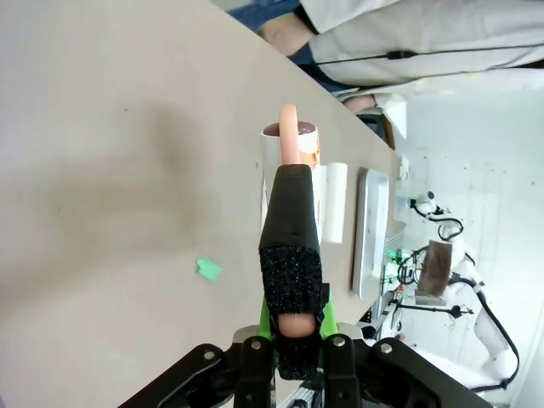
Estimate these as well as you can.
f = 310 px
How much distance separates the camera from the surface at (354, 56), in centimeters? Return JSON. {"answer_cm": 62}
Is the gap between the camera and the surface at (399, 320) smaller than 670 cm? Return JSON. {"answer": true}
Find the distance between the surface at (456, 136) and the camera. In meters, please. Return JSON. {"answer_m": 3.25}
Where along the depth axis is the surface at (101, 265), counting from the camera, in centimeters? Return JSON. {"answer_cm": 22}
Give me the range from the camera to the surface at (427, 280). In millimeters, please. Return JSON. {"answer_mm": 844}
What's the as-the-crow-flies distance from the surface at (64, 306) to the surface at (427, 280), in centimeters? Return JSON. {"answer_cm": 92}
